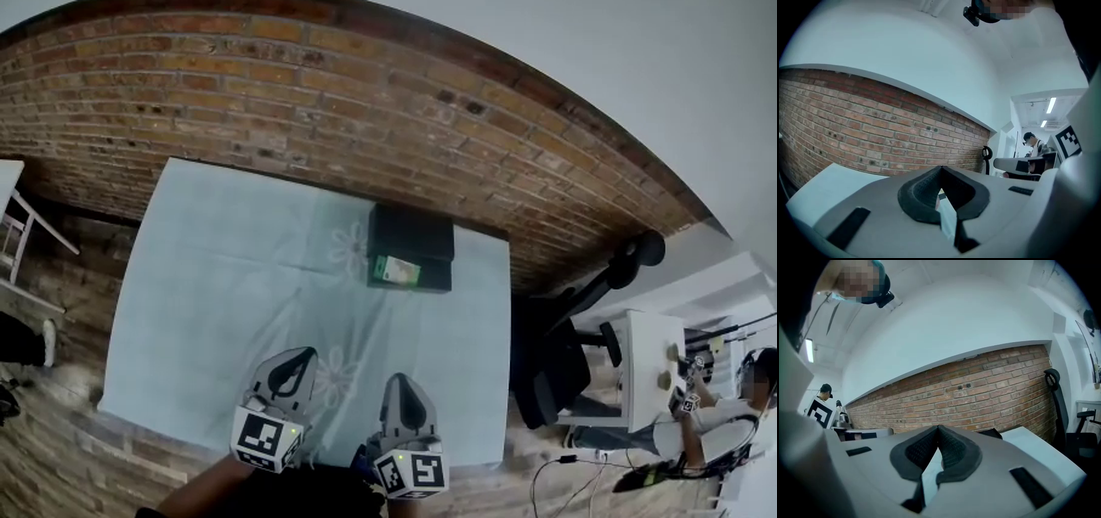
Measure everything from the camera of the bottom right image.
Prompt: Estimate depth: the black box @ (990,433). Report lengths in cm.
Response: 41.4 cm

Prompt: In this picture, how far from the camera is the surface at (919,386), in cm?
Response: 72.8 cm

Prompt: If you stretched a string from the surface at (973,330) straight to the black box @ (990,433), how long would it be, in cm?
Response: 75.7 cm

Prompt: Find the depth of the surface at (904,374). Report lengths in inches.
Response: 25.5 in

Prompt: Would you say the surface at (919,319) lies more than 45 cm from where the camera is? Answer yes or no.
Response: yes

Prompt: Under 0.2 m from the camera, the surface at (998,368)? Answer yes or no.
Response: no

